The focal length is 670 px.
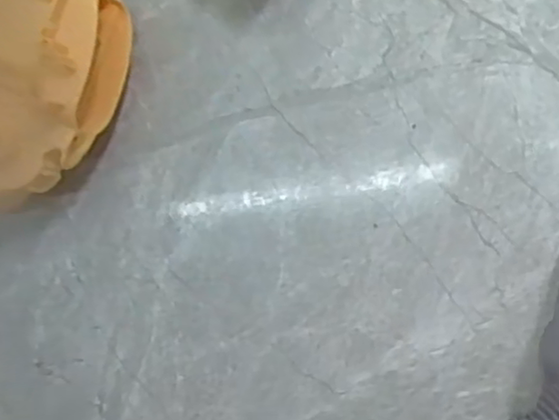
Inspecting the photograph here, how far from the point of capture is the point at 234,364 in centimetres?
28.8

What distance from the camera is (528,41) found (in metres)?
0.25

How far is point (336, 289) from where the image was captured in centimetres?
27.2

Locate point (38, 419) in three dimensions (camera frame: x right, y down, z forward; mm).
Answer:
(-104, 92, 313)

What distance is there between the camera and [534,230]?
0.25 meters

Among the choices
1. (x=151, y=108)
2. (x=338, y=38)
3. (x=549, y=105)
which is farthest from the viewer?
(x=151, y=108)

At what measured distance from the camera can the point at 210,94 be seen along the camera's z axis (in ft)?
0.95

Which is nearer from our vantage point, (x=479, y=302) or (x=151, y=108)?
(x=479, y=302)

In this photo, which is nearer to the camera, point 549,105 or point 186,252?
point 549,105

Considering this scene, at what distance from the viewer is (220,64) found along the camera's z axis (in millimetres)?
288

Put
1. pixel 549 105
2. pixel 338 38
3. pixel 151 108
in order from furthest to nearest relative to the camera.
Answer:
pixel 151 108
pixel 338 38
pixel 549 105

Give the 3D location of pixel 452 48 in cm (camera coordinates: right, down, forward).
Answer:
(6.8, -6.4, 25.8)

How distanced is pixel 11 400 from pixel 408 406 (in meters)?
0.18

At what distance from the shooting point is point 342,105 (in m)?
0.27

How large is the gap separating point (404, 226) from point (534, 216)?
0.170ft

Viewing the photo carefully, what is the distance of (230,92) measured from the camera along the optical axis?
0.29m

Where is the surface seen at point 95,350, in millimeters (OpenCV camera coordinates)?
(-78, 61, 307)

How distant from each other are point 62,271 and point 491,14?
21.2cm

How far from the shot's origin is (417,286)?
26.3cm

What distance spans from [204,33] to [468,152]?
0.397ft

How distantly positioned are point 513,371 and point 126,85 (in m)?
0.20

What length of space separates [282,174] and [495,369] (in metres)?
0.12

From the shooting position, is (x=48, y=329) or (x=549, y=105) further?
(x=48, y=329)
